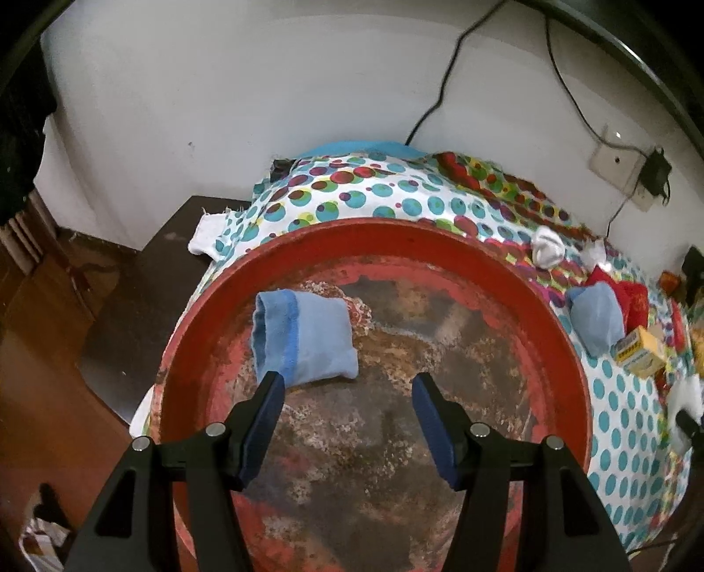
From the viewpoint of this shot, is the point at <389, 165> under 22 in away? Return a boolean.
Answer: true
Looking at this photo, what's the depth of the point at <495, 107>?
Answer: roughly 10.1 in
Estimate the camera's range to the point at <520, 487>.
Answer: roughly 5.5 in
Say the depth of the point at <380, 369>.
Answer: roughly 7.7 in
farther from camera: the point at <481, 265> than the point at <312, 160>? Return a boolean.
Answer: false
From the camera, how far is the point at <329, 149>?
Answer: roughly 14.1 in
